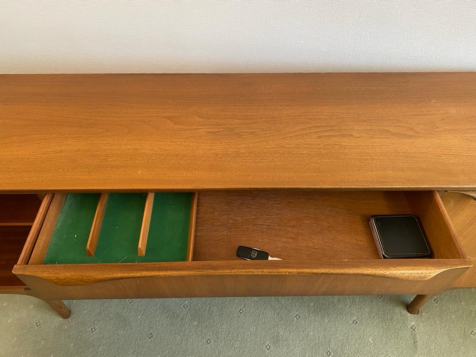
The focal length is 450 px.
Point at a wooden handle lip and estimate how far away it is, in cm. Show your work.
Pixel: (230, 269)
Opposite edges: (13, 272), (470, 265)
Span in the image = √((470 - 13)² + (272 - 265)²) = 457 px
Real span ≈ 71.9 cm
Distance from the camera = focal length × real span / span in the image = 450 × 71.9 / 457 = 70.8 cm
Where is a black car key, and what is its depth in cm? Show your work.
Pixel: (254, 254)
Opposite edges: (236, 251), (280, 259)
Span in the image = √((280 - 236)² + (259 - 251)²) = 45 px
Real span ≈ 8.4 cm
Distance from the camera = focal length × real span / span in the image = 450 × 8.4 / 45 = 84.0 cm
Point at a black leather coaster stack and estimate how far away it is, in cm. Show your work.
Pixel: (399, 236)
Opposite edges: (370, 222), (430, 251)
Span in the image = √((430 - 370)² + (251 - 222)²) = 67 px
Real span ≈ 12.4 cm
Distance from the camera = focal length × real span / span in the image = 450 × 12.4 / 67 = 83.3 cm
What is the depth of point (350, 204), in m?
0.897
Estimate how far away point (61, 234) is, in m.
0.802
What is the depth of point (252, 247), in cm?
84.5
